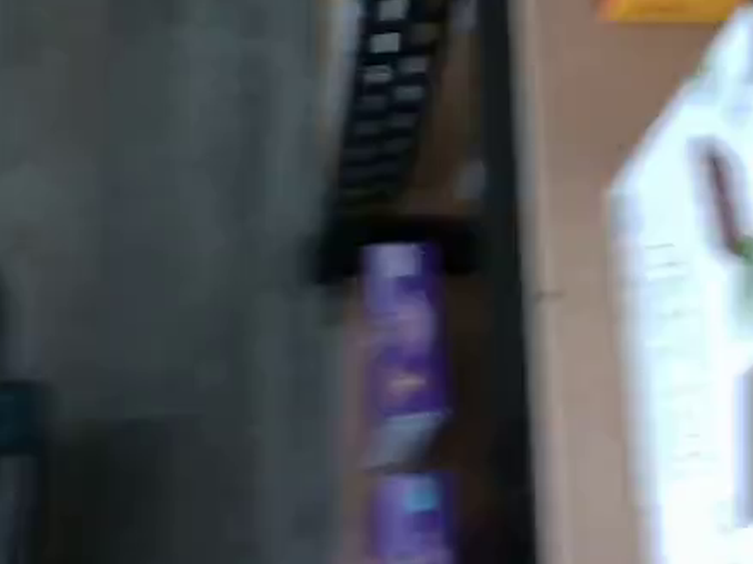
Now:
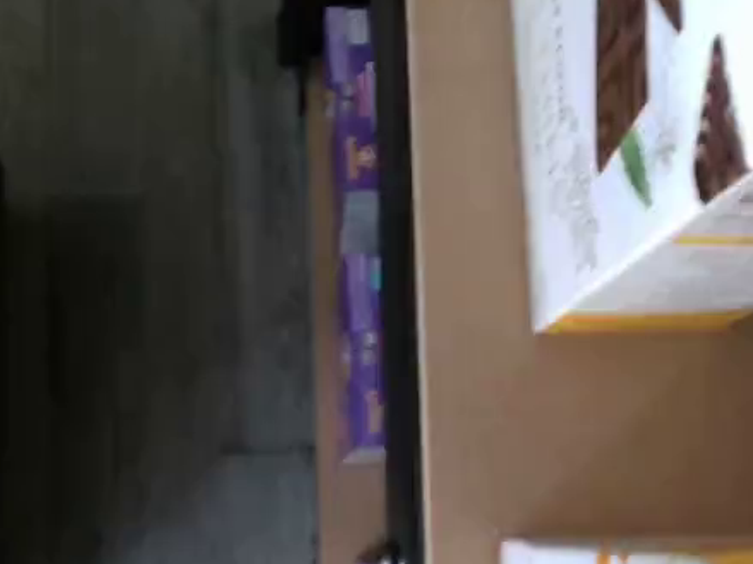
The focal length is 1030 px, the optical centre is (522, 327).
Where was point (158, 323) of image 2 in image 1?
[180, 537]
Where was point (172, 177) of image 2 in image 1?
[202, 392]
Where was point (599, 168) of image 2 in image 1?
[747, 521]
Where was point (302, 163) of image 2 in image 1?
[327, 378]
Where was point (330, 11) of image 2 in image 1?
[378, 249]
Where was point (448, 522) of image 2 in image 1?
out of view
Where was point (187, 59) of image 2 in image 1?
[223, 279]
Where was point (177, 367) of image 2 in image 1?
out of view
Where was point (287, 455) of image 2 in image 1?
out of view
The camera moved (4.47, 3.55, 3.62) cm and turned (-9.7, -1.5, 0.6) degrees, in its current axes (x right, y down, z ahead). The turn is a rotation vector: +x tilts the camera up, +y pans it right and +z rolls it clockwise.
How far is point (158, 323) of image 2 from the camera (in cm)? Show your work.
In image 1: (180, 537)
Lens distortion: small
Corrected for the turn = (180, 537) rotated by (9.7, 1.5, -0.6) degrees = (217, 362)
Shift in x = 217 - 158 = 59 px
Pixels from centre = 217 - 522 = -305 px
Depth = (focal length * move right - pixels from centre * move ahead) / shift = (1030 * 4.47 - (-305) * 3.62) / 59 = (4604.1 - (-1104.1)) / 59 = 5708.2 / 59 = 96.7 cm
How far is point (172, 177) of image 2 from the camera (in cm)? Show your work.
In image 1: (202, 392)
Lens distortion: small
Corrected for the turn = (202, 392) rotated by (9.7, 1.5, -0.6) degrees = (230, 220)
Shift in x = 230 - 172 = 58 px
Pixels from centre = 230 - 522 = -292 px
Depth = (focal length * move right - pixels from centre * move ahead) / shift = (1030 * 4.47 - (-292) * 3.62) / 58 = (4604.1 - (-1057.04)) / 58 = 5661.14 / 58 = 97.6 cm
